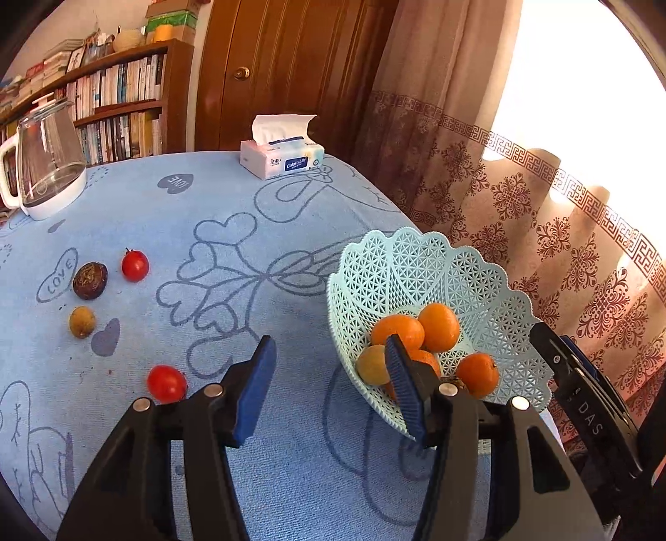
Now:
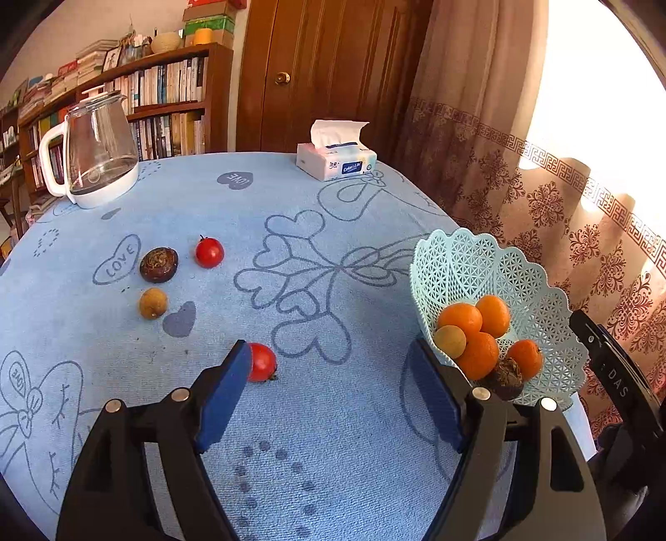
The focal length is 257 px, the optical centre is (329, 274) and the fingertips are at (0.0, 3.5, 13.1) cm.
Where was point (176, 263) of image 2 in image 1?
[104, 278]
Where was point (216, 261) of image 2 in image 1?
[141, 275]
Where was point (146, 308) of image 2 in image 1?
[74, 327]
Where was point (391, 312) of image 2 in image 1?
[318, 325]
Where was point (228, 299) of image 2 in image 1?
[149, 315]
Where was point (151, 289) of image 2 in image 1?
[80, 307]
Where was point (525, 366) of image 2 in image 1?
[476, 386]
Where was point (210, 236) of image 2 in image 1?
[135, 248]
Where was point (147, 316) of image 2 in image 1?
[77, 335]
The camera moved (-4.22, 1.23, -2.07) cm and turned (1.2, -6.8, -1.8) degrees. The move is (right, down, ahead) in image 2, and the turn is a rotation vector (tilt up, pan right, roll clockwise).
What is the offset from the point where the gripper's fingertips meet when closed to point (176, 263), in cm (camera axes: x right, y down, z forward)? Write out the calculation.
In image 1: (104, 278)
Lens distortion: too large to triangulate
Depth by eye: about 21.9 cm
Right of the camera: about -15.0 cm
Down from the camera: about -1.0 cm
Offset = (right, down, depth) - fingertips = (-15.0, -1.0, 21.9) - (0.0, 3.5, 13.1) = (-15.0, -4.5, 8.8) cm
Between the fingers? no
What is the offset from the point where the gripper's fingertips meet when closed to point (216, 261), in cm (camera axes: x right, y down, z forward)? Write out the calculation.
In image 1: (141, 275)
Lens distortion: too large to triangulate
Depth by eye: about 23.2 cm
Right of the camera: about -11.0 cm
Down from the camera: about -1.2 cm
Offset = (right, down, depth) - fingertips = (-11.0, -1.2, 23.2) - (0.0, 3.5, 13.1) = (-11.0, -4.7, 10.1) cm
Between the fingers? no
